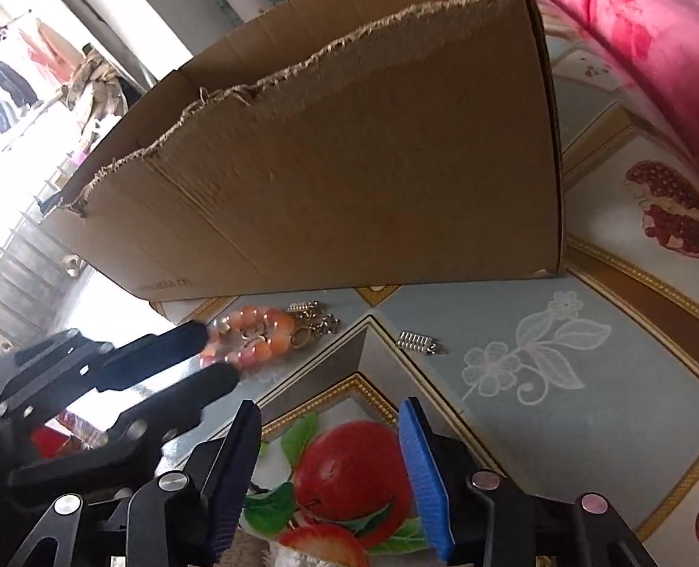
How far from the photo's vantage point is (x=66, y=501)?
5.7cm

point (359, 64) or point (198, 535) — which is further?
point (359, 64)

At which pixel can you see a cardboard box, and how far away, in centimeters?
(354, 163), 11.2 centimeters

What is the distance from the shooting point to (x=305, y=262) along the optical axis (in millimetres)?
168

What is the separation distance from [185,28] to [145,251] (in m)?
1.920

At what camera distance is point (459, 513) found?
66mm

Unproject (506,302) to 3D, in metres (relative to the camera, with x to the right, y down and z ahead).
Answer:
(0.063, 0.006, 0.140)

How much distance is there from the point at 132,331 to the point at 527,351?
272 mm

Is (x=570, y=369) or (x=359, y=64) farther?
(x=570, y=369)

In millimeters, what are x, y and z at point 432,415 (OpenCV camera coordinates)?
(30, 47, 127)

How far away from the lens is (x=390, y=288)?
171mm

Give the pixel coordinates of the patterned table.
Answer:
(597, 406)

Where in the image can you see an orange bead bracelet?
[257,336]

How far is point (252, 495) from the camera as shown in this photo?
5.40 inches

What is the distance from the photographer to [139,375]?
14.5cm

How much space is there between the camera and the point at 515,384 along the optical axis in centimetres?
12.0

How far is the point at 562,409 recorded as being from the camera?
0.349 feet

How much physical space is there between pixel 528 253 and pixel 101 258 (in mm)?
251

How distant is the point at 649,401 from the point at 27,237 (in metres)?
2.745

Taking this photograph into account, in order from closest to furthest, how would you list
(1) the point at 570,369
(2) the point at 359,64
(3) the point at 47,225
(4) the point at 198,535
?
1. (4) the point at 198,535
2. (2) the point at 359,64
3. (1) the point at 570,369
4. (3) the point at 47,225
